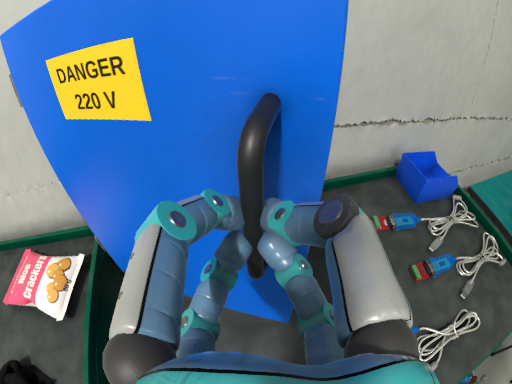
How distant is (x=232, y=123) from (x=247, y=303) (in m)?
0.231

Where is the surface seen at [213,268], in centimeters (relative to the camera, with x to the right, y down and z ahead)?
(-2.0, 3.5, 11.5)

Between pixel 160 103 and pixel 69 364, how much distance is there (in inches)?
16.26

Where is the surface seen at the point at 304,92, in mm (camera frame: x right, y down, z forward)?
(21, -43, 104)

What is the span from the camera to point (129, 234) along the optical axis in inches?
9.84

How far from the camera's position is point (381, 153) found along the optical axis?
557mm

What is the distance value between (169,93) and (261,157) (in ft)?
0.223

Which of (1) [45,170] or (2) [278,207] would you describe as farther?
(1) [45,170]

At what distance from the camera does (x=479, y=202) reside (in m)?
0.685

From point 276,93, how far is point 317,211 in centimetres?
5.8

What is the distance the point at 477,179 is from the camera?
81.9 cm

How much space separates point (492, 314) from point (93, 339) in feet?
2.194

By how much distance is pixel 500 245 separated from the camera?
1.227ft

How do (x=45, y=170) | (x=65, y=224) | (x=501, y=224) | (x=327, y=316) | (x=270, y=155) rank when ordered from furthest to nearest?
(x=501, y=224) → (x=65, y=224) → (x=45, y=170) → (x=270, y=155) → (x=327, y=316)

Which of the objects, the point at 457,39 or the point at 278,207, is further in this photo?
the point at 457,39

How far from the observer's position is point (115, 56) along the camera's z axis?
0.112 meters

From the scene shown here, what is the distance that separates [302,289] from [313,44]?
10.4cm

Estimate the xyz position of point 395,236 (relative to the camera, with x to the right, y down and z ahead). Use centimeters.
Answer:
(26.2, 8.4, 43.0)

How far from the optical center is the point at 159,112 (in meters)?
0.132

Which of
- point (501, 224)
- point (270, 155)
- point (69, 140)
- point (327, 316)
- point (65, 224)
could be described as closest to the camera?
point (327, 316)

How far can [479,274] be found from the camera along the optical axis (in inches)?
13.58

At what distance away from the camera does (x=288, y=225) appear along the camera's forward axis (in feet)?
0.299

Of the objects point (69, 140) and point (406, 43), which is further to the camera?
point (406, 43)
